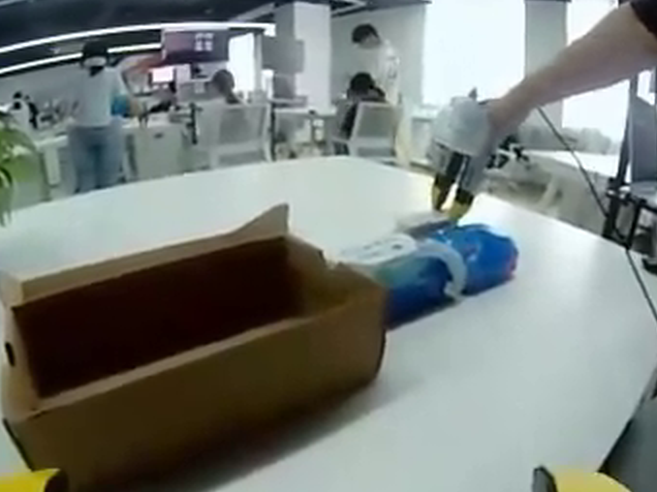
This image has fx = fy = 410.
Operator: Range to the spot at pixel <320, 252>?
Robot: Around 39.2 cm
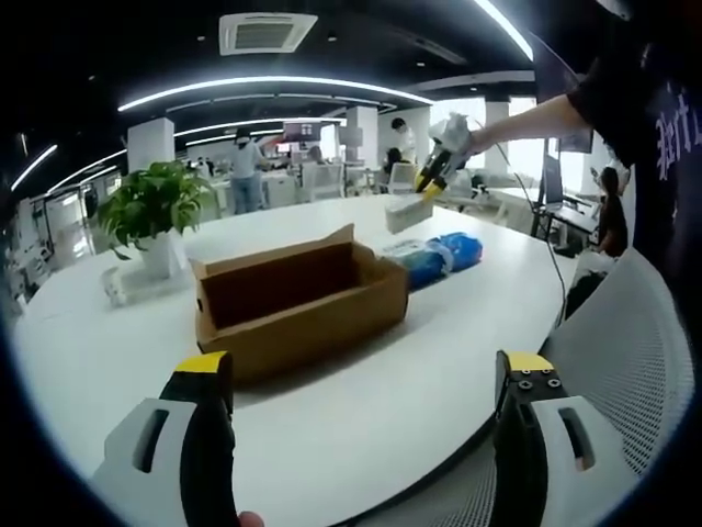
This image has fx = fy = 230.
Operator: Range to the spot at pixel <359, 137>?
Robot: Around 389.3 cm
